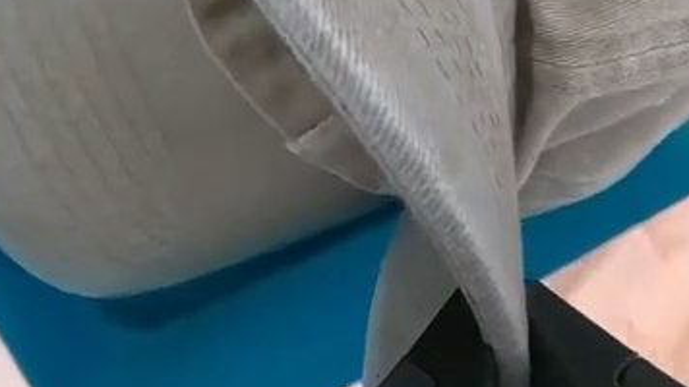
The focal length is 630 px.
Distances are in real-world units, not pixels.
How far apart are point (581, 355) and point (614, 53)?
63 mm

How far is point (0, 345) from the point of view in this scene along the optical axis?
205mm

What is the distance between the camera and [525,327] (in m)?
0.08

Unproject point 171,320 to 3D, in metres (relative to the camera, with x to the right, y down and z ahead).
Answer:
(-0.053, 0.040, 0.206)

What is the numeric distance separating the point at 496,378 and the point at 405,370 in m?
0.01

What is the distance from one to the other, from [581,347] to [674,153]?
25.9cm

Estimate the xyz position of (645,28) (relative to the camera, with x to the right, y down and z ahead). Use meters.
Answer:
(0.056, -0.031, 0.109)

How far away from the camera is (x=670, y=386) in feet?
0.21

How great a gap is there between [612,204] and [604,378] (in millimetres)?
239

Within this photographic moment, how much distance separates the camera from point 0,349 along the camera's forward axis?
20.5cm

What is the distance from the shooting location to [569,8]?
109mm

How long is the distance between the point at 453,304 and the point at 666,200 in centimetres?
25.5

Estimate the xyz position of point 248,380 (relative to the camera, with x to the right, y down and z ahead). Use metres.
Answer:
(-0.031, 0.063, 0.217)

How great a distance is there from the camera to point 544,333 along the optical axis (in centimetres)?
8.0

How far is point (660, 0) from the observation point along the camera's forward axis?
10.8 cm

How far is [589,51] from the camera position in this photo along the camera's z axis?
0.11 metres

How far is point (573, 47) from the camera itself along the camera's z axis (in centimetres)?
11.0
